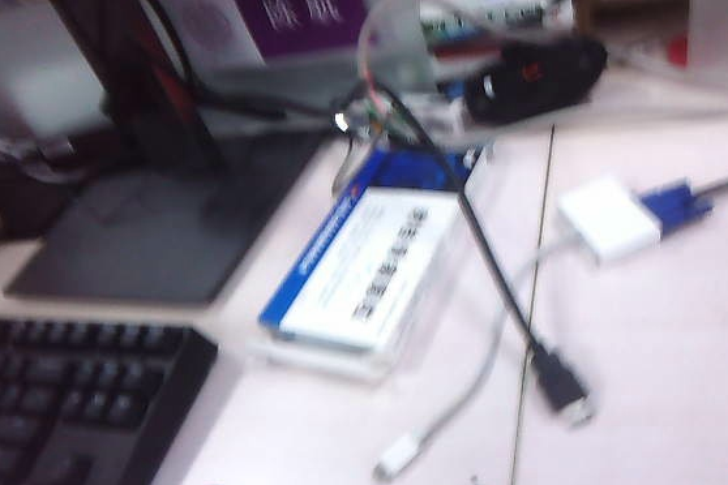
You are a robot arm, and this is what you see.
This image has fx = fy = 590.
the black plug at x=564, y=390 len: 4.1 centimeters
